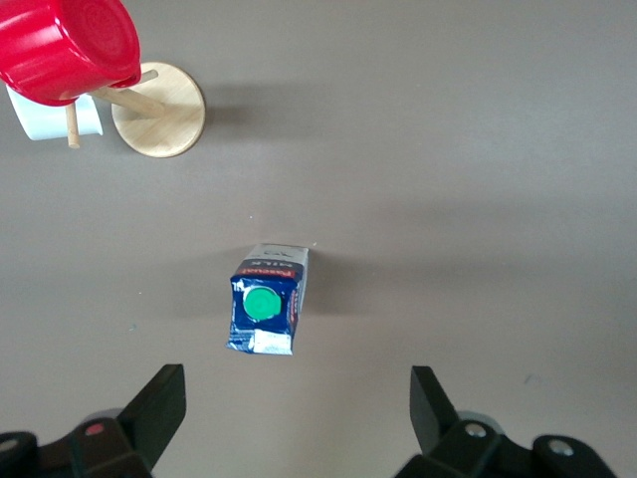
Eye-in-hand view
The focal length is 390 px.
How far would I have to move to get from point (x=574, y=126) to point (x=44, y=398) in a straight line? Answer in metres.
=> Roughly 0.903 metres in a straight line.
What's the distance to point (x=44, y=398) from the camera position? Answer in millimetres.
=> I'd estimate 609 millimetres.
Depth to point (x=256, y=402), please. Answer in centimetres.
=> I'd say 61.4 centimetres.
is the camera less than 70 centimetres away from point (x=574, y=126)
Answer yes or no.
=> yes
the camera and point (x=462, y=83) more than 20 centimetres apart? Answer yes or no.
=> yes
